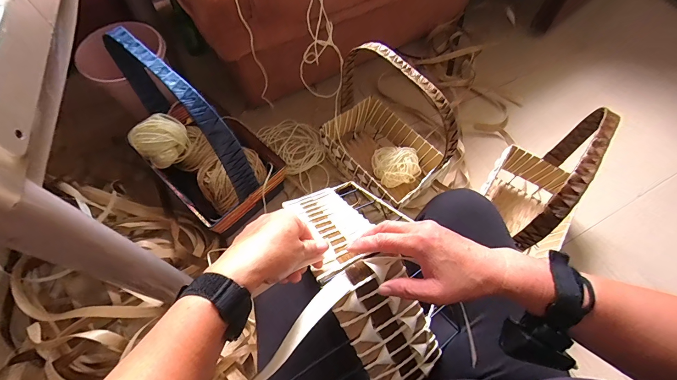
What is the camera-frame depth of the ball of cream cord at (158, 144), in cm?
93.4
